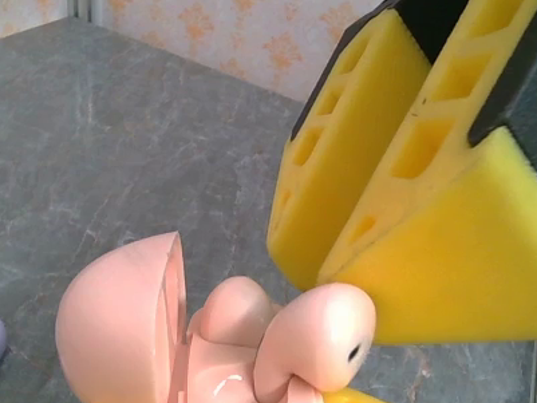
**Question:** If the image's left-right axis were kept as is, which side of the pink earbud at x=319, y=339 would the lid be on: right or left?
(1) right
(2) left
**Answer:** 2

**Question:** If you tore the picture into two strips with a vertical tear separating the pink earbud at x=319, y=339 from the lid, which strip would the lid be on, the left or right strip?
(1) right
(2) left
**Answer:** 2

